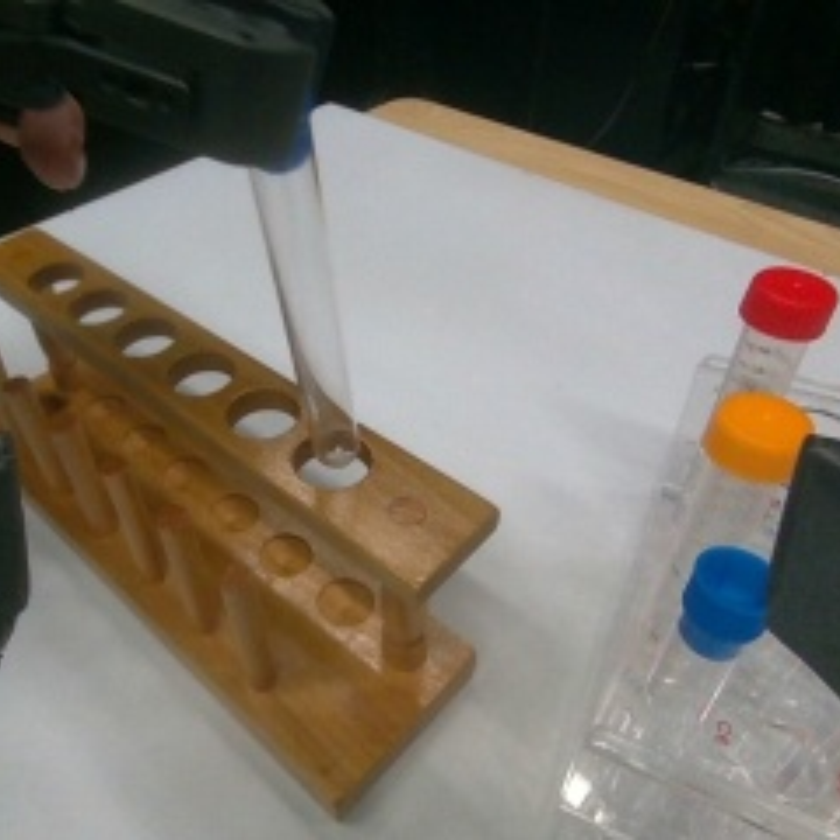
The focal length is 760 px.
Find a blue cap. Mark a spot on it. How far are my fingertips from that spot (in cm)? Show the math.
Where the fingertips would meet: at (377, 463), depth ≈ 11.2 cm
Blue cap: at (722, 621), depth ≈ 14.4 cm
Forward = object depth − fingertip depth = 14.4 − 11.2 = 3.2 cm
Right of the fingertips ≈ 6.9 cm
Down from the fingertips ≈ 3.2 cm
Total distance = √(forward² + right² + down²) = √(3.2² + 6.9² + 3.2²) = 8.3 cm
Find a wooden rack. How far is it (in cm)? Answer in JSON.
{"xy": [274, 568], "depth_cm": 27.7}
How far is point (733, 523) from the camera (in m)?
0.185
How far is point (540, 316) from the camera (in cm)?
40.8
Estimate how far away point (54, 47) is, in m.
0.125
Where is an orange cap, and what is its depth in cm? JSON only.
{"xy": [757, 428], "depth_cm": 16.9}
